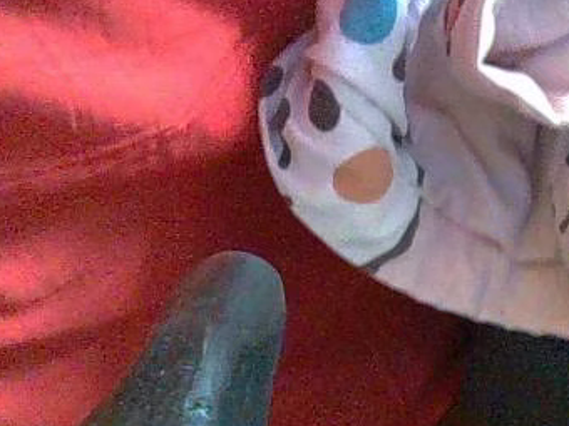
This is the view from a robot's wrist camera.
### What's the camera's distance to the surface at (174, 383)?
roughly 69mm

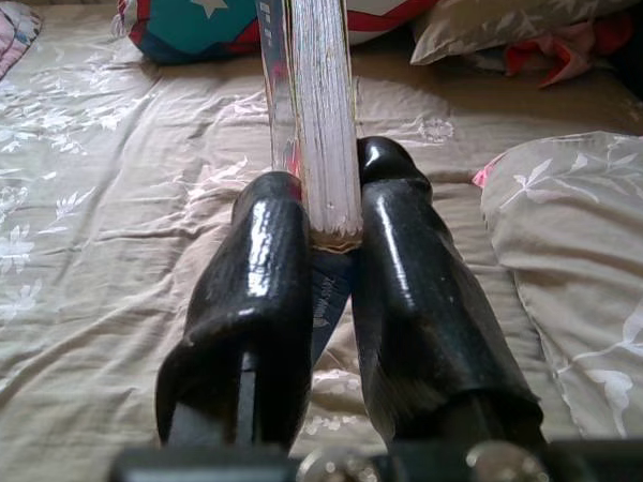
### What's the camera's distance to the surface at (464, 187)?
roughly 624mm

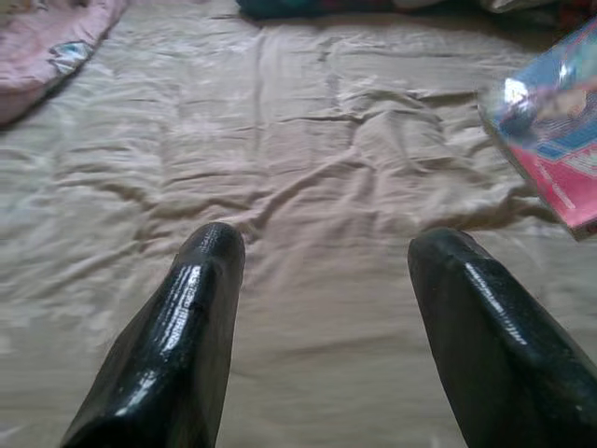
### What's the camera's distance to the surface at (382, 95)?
roughly 662mm

